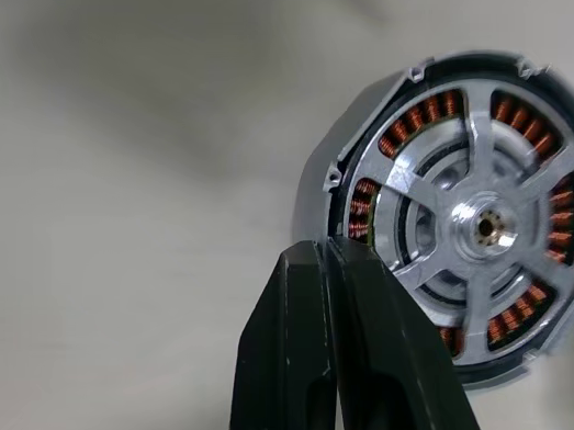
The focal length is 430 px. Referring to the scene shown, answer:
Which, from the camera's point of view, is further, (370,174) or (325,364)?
(370,174)

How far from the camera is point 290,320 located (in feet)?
0.221

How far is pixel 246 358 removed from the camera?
6.3 centimetres

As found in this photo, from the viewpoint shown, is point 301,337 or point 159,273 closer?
point 301,337

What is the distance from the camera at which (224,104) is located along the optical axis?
125 millimetres

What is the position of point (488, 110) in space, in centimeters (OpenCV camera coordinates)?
(5.1, -2.7, 11.0)

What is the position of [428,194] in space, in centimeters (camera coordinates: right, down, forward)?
(3.5, -0.5, 10.8)

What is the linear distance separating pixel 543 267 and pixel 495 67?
5.5 cm

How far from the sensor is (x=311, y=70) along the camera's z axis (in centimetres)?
13.4

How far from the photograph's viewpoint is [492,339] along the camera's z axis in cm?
11.9

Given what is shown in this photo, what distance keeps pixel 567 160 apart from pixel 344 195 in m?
0.062

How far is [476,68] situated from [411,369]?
0.083 metres

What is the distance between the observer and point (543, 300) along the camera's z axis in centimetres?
12.1

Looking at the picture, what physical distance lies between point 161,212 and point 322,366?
74mm

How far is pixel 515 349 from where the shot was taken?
0.396 feet

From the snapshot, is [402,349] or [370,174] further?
[370,174]

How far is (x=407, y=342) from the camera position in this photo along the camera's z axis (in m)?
0.064

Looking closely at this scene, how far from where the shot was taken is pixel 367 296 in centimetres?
7.1

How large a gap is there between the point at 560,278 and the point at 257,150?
3.60 inches

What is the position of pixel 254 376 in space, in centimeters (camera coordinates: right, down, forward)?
(-0.5, 2.3, 6.1)
